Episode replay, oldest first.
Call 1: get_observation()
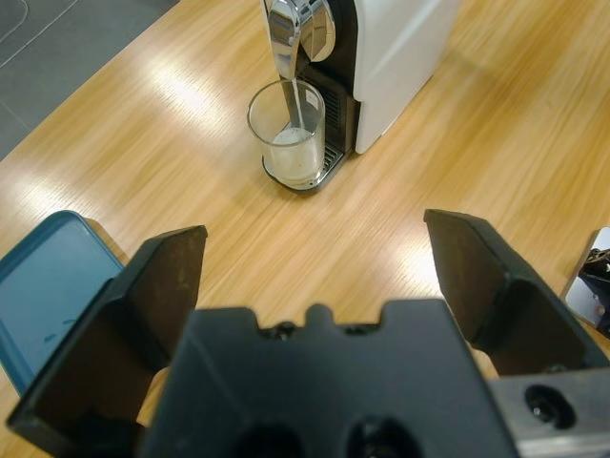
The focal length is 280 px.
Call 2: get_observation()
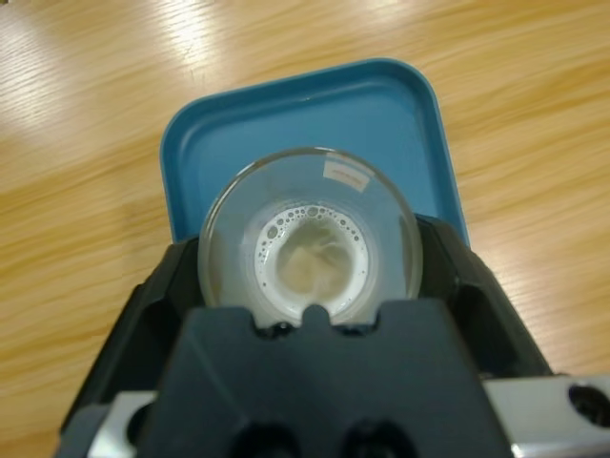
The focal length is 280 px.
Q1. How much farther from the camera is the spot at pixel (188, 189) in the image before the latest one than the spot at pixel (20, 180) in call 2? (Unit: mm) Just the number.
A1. 162

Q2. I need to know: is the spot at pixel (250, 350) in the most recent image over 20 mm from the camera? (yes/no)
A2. yes

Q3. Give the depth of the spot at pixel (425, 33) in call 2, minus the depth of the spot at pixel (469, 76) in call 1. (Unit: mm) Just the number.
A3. -205

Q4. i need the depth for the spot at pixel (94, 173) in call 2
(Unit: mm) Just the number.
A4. 195

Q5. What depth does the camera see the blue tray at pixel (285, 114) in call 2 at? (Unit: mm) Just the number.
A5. 183

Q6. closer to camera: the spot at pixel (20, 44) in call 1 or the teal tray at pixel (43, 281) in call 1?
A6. teal tray at pixel (43, 281) in call 1

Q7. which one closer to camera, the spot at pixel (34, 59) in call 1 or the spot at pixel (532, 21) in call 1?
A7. spot at pixel (532, 21) in call 1

